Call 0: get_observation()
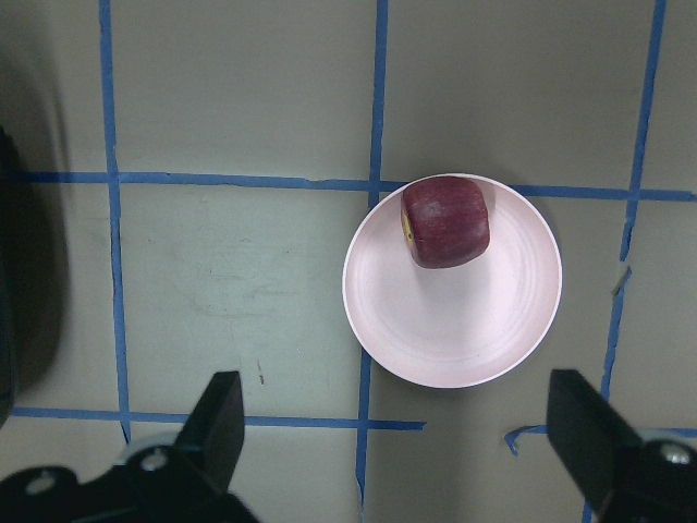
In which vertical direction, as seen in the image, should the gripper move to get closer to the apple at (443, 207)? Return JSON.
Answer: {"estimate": "up"}
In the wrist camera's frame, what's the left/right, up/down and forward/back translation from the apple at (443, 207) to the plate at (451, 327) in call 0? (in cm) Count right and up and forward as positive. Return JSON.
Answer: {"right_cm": 2.3, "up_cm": -10.6, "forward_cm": 9.5}
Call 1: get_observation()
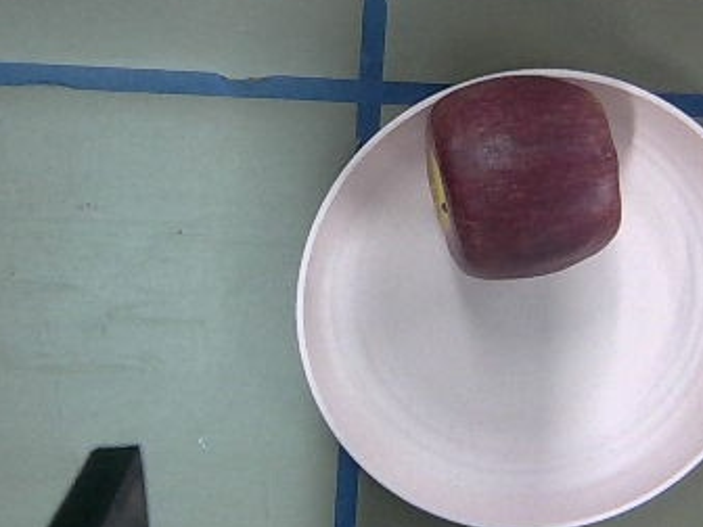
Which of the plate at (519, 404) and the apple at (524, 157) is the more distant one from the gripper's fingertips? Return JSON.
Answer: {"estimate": "plate"}
